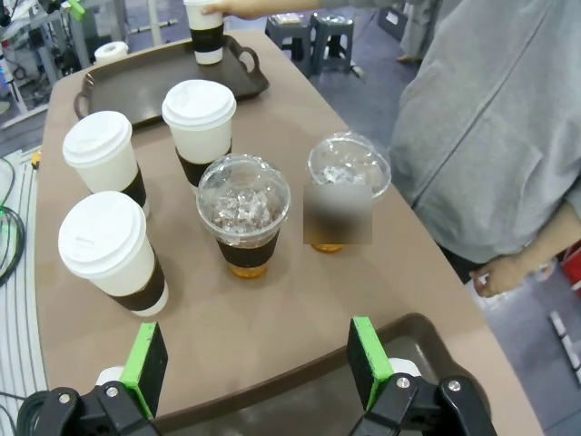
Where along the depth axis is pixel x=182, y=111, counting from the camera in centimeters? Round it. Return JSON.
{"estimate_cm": 34}

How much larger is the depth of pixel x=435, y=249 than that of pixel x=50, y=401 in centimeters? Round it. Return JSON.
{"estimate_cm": 41}

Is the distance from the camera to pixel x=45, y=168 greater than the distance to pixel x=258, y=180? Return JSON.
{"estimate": true}

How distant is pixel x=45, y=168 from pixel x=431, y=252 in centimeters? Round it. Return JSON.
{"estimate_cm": 70}

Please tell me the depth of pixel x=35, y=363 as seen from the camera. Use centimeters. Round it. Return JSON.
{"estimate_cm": 44}

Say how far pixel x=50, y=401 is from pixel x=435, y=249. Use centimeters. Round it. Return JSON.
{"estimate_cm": 50}

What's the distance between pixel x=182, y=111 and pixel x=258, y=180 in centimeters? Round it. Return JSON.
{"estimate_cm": 14}

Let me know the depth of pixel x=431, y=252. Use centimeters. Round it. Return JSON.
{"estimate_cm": 47}

